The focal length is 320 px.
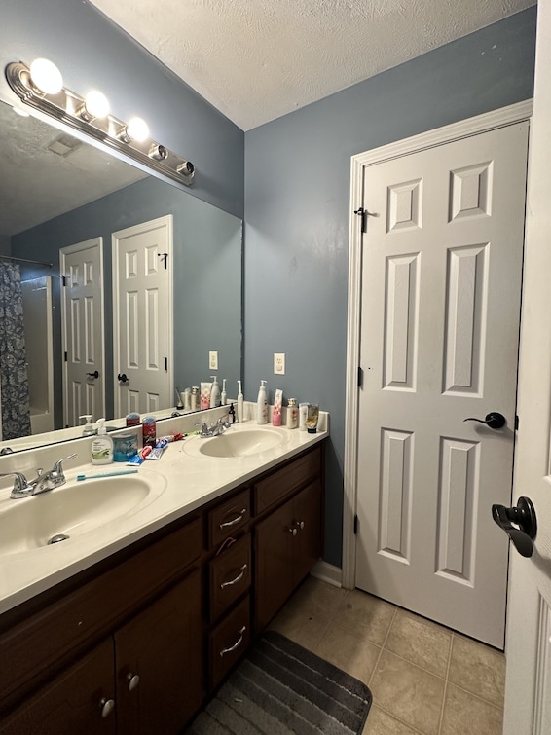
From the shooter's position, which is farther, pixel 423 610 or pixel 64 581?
pixel 423 610

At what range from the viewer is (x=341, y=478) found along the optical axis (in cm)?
174

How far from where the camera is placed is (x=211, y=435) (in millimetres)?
1636

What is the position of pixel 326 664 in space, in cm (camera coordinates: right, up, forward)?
(20, -119, 134)

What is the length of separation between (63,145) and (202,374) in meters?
1.15

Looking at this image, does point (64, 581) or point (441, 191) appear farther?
point (441, 191)

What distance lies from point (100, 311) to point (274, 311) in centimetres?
91

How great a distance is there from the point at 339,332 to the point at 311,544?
3.61 feet

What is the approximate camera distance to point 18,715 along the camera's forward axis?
63cm

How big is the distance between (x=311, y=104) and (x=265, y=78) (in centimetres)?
28

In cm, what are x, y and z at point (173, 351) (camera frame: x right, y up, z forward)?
(-53, 8, 165)

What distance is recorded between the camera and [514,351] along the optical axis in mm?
1302

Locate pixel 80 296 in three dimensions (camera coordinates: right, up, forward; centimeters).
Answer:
(-77, 28, 124)

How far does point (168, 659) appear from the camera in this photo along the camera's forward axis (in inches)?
36.6

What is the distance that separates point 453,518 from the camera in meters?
1.47

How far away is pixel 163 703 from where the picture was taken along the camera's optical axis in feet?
3.02

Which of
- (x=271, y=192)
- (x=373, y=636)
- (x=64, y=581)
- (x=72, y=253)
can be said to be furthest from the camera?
(x=271, y=192)

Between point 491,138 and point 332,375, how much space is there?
3.86 feet

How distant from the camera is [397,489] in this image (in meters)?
1.59

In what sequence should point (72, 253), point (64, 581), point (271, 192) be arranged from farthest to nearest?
1. point (271, 192)
2. point (72, 253)
3. point (64, 581)

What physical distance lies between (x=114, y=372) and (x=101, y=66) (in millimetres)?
1194

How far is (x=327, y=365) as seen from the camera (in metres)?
1.73
